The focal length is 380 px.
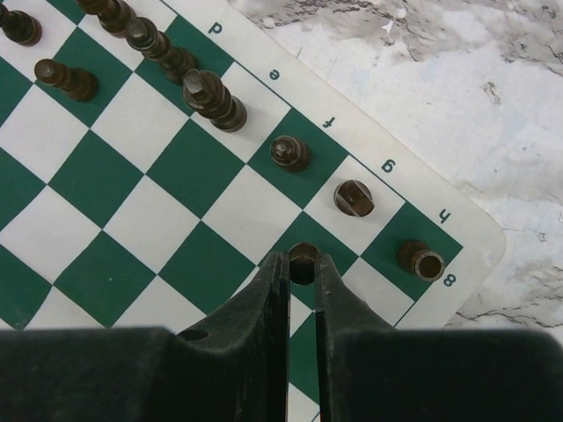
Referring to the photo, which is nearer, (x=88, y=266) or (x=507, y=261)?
(x=507, y=261)

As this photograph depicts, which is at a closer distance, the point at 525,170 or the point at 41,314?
the point at 525,170

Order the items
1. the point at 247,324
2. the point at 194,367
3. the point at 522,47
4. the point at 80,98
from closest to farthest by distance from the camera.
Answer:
the point at 194,367
the point at 247,324
the point at 522,47
the point at 80,98

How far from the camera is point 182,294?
203mm

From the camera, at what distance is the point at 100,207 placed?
206 millimetres

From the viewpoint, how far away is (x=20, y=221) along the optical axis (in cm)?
21.1

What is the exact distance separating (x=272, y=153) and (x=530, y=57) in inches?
5.52

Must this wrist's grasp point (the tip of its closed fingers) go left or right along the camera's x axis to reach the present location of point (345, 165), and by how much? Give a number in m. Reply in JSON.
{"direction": "right", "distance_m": 0.024}

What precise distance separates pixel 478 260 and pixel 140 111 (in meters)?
0.188

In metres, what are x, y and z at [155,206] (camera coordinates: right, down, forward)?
(-0.064, -0.002, 0.202)

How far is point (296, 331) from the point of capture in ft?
0.645

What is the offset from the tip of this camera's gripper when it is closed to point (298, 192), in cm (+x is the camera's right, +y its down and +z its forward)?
(0.0, -2.9, 4.5)

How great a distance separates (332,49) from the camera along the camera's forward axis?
19.0 cm

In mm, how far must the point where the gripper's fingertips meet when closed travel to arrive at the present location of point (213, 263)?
67

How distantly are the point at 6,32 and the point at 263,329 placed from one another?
8.07 inches

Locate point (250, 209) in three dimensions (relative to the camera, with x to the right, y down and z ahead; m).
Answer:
(-0.015, -0.001, 0.197)

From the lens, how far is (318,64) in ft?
0.627

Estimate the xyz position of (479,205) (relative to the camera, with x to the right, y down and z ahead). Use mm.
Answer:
(101, -3, 185)

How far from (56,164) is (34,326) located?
87mm

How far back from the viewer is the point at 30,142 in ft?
0.685

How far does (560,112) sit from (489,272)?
88 mm

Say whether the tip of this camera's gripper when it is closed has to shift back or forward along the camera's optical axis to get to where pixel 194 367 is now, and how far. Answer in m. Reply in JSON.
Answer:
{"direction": "back", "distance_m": 0.104}

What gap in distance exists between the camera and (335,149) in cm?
19.1

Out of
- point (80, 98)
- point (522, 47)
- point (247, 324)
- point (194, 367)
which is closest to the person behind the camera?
point (194, 367)

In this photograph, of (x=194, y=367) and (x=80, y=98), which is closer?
(x=194, y=367)

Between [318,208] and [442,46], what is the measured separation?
0.337 feet

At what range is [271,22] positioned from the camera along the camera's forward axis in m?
0.193
